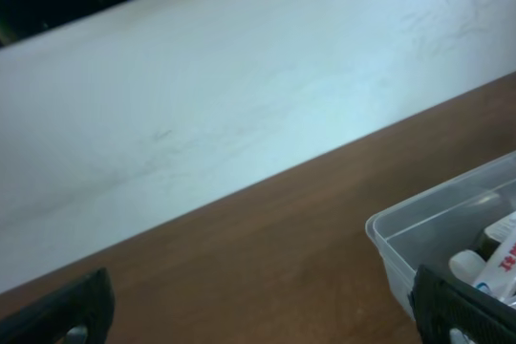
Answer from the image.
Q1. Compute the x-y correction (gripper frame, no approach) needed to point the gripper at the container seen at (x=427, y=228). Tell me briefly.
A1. Go 0.177 m to the right and 0.132 m down.

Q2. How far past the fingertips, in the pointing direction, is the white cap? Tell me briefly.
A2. The white cap: 0.168 m.

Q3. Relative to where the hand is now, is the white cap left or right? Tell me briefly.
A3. Should be right.

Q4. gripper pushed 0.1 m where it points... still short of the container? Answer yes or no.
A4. yes

